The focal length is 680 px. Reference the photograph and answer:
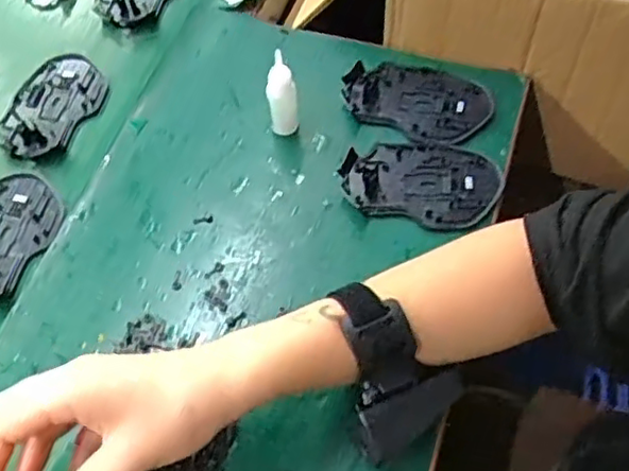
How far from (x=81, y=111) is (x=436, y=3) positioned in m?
0.307

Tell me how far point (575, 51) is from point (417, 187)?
0.189 metres

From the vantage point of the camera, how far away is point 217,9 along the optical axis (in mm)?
617

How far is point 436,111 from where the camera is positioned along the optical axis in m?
0.547

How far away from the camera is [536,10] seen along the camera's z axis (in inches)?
21.33

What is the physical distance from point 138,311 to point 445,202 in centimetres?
23.4

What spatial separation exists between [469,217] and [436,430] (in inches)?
6.55

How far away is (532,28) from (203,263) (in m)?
0.328

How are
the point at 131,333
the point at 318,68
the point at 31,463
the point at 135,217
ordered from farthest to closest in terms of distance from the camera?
the point at 318,68 → the point at 135,217 → the point at 131,333 → the point at 31,463

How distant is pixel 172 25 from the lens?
2.031 ft

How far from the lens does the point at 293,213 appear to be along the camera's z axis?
50.5 centimetres

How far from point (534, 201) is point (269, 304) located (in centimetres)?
31.1

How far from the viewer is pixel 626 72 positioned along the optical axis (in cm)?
54.5

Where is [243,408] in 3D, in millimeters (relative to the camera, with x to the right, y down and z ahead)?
(-37, 92, 354)

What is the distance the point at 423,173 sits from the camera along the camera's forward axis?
51.7 cm

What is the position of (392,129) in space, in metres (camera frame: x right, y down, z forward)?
(0.061, -0.083, 0.540)

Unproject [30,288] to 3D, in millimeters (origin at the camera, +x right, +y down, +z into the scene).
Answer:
(-201, 37, 474)

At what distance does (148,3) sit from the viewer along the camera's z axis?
24.87 inches

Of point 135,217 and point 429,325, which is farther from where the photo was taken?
point 135,217

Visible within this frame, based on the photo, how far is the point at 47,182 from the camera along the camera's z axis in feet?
1.739

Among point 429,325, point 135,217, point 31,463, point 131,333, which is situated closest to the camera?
point 31,463

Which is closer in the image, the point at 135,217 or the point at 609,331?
the point at 609,331
